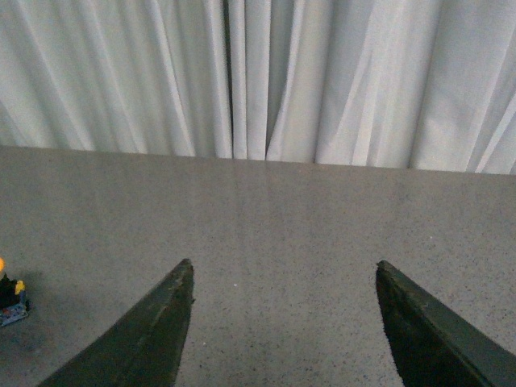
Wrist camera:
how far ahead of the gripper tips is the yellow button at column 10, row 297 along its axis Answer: ~16.9 cm.
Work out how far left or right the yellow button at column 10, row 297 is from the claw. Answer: 27.9 cm left.
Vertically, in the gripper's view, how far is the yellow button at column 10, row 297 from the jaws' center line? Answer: 19.8 cm down.
